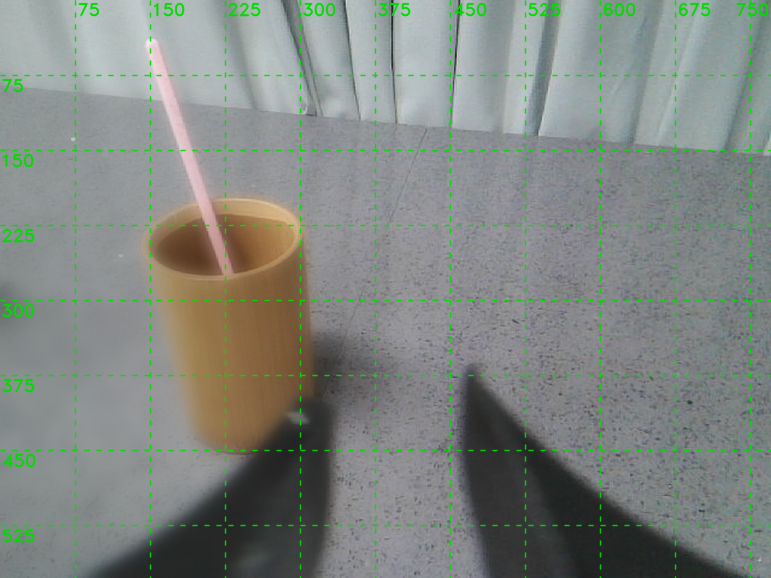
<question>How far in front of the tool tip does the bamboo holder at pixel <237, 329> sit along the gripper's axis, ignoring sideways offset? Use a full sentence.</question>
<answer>The along-axis distance from the fingertips to the bamboo holder at pixel <237, 329> works out to 17.4 centimeters.</answer>
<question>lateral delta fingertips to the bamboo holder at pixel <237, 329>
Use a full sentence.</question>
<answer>Relative to the jaws, the side-to-side position of the bamboo holder at pixel <237, 329> is 7.7 centimeters left.</answer>
